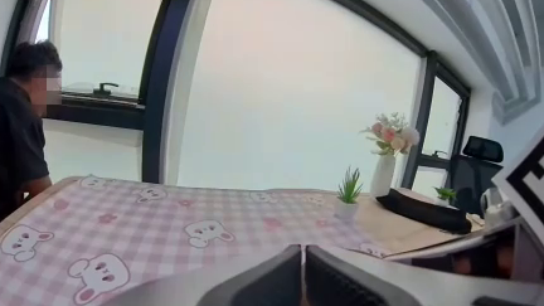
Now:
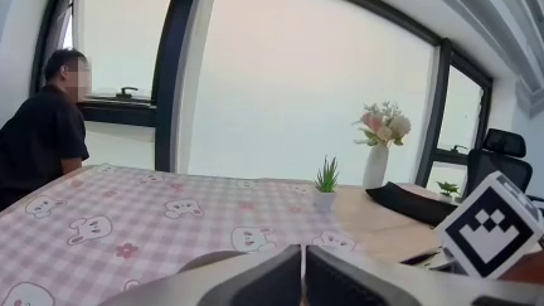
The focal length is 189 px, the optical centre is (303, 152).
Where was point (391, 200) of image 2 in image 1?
[399, 207]
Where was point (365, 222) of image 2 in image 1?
[388, 230]
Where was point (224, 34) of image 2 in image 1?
[223, 32]
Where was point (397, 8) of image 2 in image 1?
[392, 19]
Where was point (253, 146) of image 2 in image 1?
[249, 153]
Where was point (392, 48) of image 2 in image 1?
[384, 58]
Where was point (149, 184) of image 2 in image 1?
[152, 202]
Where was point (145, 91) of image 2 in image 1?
[127, 88]
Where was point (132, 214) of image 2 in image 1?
[148, 247]
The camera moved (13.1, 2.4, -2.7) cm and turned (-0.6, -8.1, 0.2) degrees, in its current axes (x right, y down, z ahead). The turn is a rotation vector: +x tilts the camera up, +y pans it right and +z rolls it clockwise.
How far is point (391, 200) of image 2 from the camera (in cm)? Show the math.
Same point in image 1: (399, 207)
Lens distortion: too large to triangulate
Depth by eye ≈ 58.2 cm
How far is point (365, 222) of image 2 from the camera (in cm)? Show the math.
Same point in image 1: (388, 230)
Lens distortion: too large to triangulate
Depth by eye ≈ 45.1 cm
